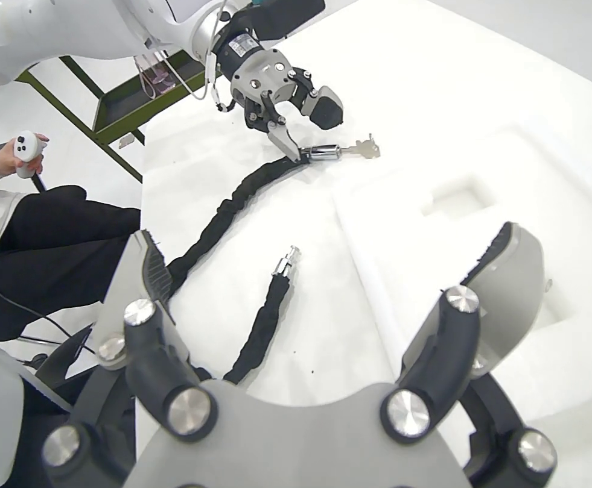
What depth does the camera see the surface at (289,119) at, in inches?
The camera is 17.0 in from the surface at (289,119).
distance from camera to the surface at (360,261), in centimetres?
Approximately 24.5 cm.
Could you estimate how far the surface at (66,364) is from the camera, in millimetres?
It's 676 mm away.
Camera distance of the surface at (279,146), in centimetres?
It's about 33.8 cm away.
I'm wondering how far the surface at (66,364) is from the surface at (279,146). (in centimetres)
72.1 cm
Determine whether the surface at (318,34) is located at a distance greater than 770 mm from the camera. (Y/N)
N
